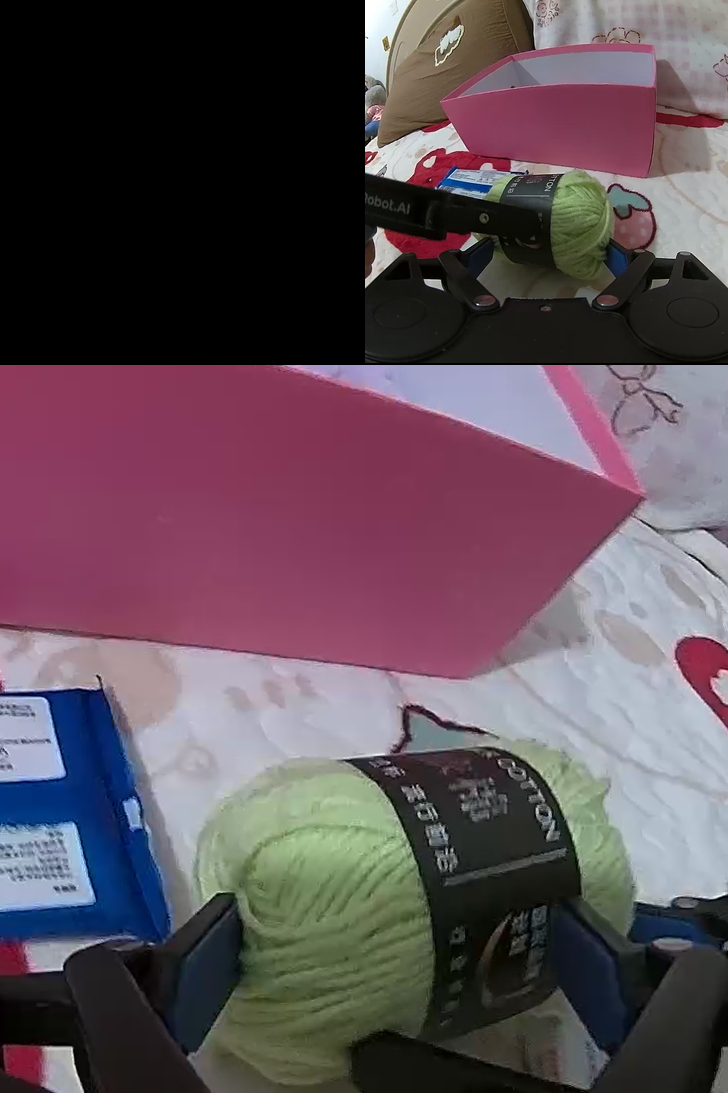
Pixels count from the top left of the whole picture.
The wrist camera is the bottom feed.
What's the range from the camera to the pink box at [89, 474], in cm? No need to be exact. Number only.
17
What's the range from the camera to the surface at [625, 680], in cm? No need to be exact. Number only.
34
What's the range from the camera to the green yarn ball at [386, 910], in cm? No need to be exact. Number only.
14
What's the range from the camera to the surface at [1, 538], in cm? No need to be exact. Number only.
18
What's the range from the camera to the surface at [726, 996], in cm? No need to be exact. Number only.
8
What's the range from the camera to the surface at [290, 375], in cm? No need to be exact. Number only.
16
